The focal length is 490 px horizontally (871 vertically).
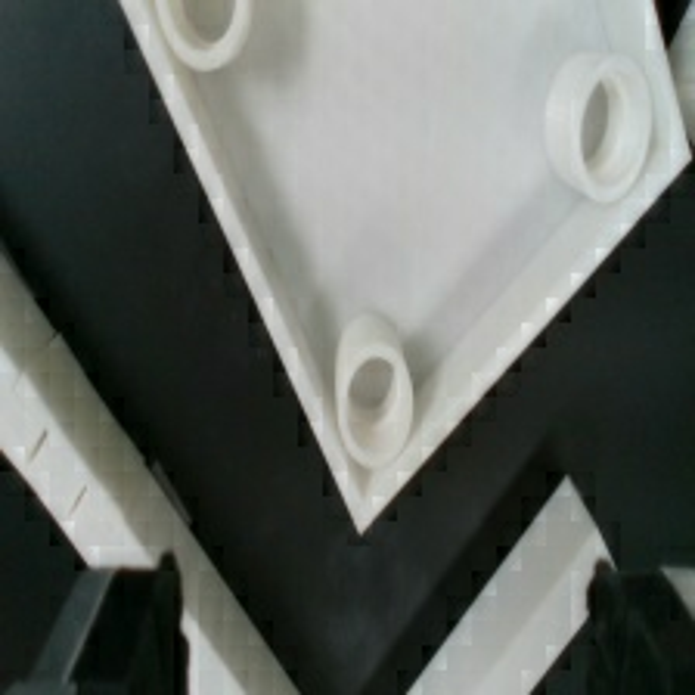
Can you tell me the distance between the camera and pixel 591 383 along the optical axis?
0.247 m

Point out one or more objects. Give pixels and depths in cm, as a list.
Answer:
- tabletop (240, 435): 23.6 cm

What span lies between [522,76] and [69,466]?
21.3cm

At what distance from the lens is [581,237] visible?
21.1 cm

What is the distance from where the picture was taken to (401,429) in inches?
8.37

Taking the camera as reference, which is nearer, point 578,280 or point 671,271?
point 578,280

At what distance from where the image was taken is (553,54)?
0.702 feet

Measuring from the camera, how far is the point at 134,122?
0.679ft

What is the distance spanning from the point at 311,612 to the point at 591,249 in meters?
0.166

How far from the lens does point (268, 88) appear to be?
207mm

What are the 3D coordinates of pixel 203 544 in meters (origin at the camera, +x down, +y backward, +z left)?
(0.057, -0.245, 0.074)

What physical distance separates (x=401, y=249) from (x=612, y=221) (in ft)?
0.287

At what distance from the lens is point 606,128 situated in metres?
0.214

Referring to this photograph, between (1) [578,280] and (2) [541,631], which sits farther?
(2) [541,631]

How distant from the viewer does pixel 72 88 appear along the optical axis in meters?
0.203

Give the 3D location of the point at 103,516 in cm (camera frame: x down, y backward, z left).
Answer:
(4.1, -20.8, 10.5)

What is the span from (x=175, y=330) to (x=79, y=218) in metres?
0.047
